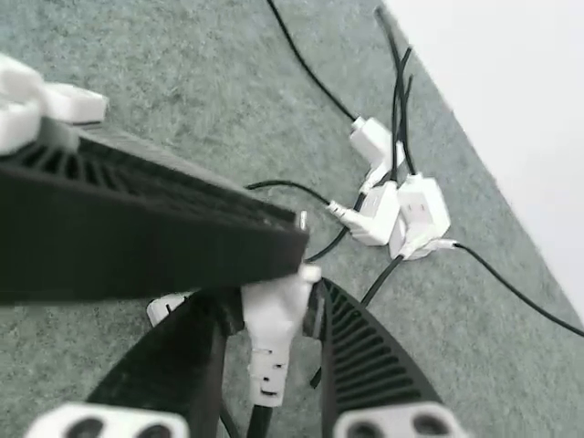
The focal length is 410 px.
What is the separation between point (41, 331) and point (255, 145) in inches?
7.85

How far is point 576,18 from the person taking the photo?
0.374 m

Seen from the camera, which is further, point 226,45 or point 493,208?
point 493,208

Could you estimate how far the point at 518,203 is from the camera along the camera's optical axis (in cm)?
47.6

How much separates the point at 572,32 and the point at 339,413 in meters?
0.444

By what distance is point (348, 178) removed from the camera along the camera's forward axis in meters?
0.379

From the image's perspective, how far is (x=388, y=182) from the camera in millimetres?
363

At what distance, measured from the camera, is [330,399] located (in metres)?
0.084

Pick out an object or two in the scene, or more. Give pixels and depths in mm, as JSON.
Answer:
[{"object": "block", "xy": [420, 205], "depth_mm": 342}, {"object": "loose white two-prong plug", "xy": [273, 332], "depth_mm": 122}]

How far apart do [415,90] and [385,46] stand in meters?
0.059

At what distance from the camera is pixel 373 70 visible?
0.444m

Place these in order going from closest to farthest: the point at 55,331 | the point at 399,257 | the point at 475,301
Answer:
the point at 55,331
the point at 399,257
the point at 475,301

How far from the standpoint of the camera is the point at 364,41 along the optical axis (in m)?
0.452

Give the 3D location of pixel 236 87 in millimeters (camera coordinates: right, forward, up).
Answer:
(-44, 353, 108)

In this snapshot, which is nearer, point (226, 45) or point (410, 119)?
point (226, 45)

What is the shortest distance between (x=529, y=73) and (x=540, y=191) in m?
0.126

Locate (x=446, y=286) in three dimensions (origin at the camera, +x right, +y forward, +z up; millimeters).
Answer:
(150, 393, -68)

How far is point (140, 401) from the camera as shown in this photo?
77mm
